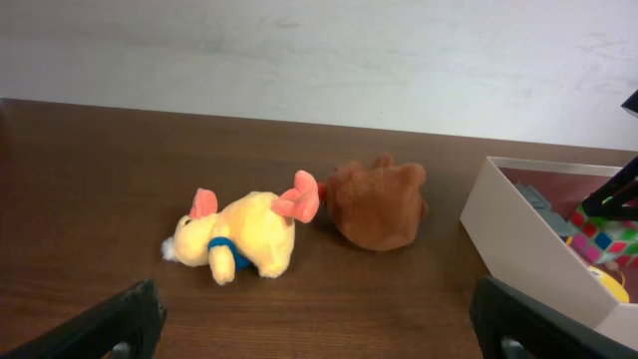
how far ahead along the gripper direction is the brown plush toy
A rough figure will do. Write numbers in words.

Two hundred seventeen millimetres.

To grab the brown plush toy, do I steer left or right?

Right.

